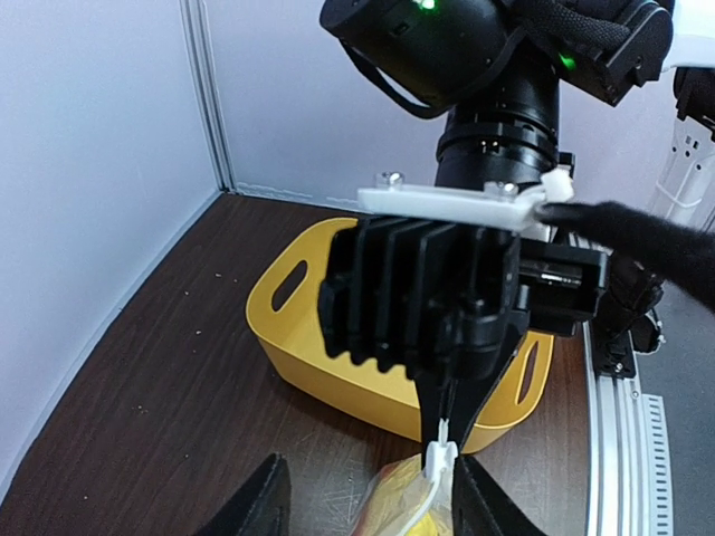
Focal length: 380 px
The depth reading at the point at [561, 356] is 467 mm.
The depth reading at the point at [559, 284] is 123 mm.
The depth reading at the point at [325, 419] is 413 mm.
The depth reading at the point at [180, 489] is 342 mm.
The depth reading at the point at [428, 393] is 137 mm.
